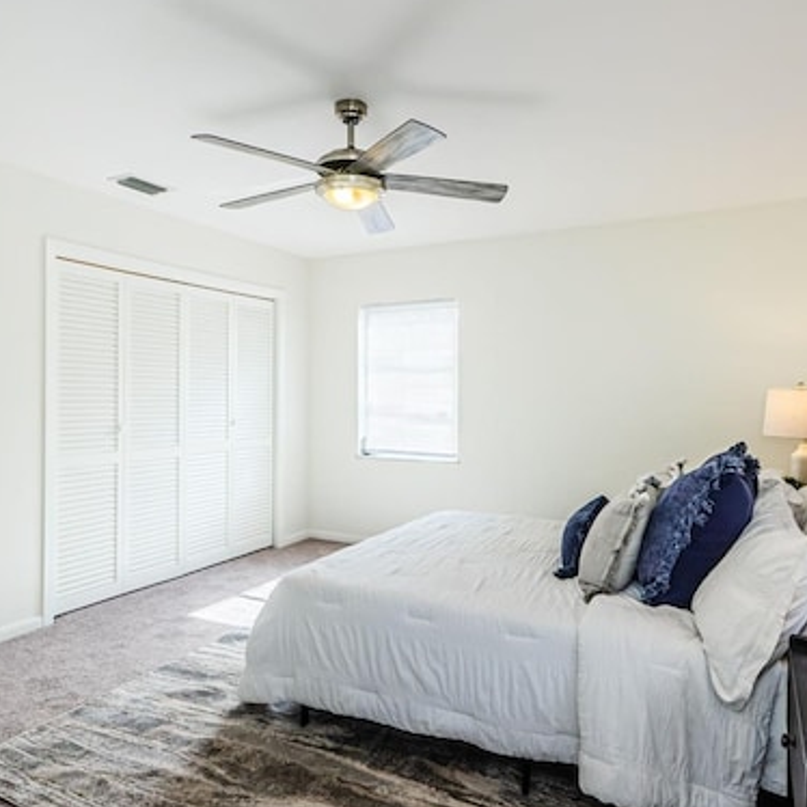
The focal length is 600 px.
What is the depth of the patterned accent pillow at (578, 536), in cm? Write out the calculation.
Endpoints: (598, 494), (561, 579)
Real span ≈ 38.1 cm
Apparent span = sqrt((598 - 561)^2 + (579 - 494)^2) = 93 px
Distance = focal length * real span / apparent span = 600 * 38.1 / 93 = 245.8 cm
